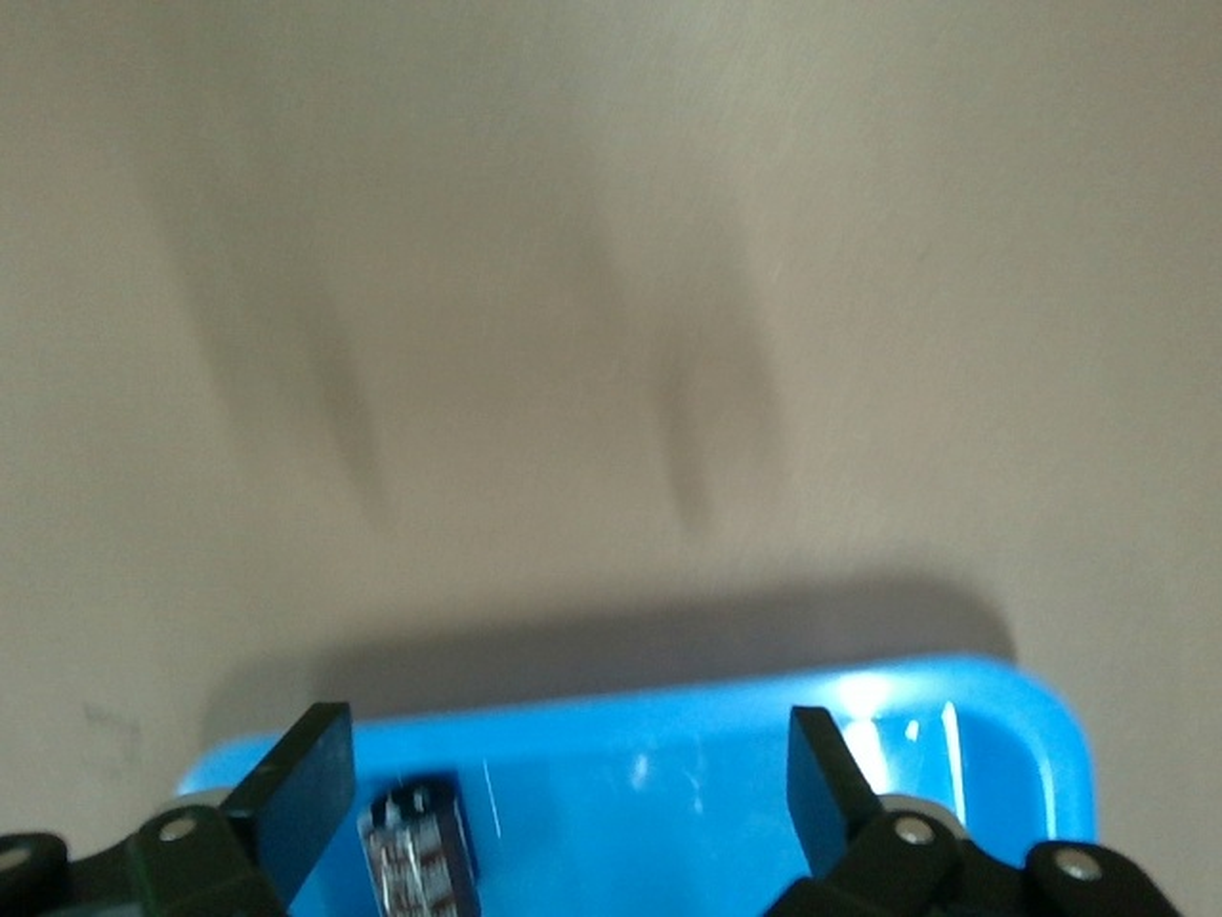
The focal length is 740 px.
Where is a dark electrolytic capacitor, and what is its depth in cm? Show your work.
Pixel: (413, 830)
Endpoints: (369, 864), (468, 842)
Apparent size = √((468 - 369)² + (864 - 842)²) = 101 px
Physical size ≈ 3.0 cm
Depth = focal length × physical size / apparent size = 740 × 3.0 / 101 = 22.0 cm
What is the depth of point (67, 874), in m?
0.101
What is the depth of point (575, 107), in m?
0.198
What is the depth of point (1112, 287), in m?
0.196
